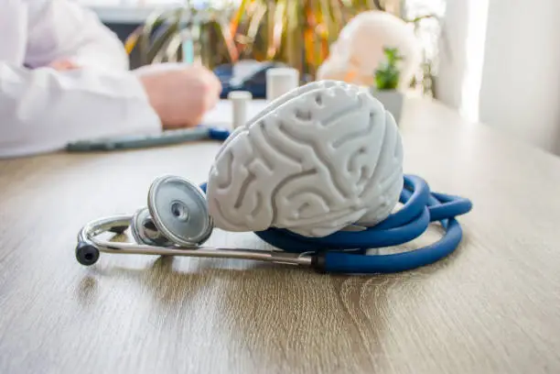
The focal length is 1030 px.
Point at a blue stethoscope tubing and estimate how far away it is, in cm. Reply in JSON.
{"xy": [383, 235], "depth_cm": 68.3}
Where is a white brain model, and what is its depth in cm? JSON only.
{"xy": [309, 163], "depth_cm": 65.0}
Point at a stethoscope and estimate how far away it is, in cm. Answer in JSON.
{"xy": [320, 254], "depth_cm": 67.4}
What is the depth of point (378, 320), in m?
0.616
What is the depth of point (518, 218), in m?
0.786
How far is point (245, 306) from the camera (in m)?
0.633
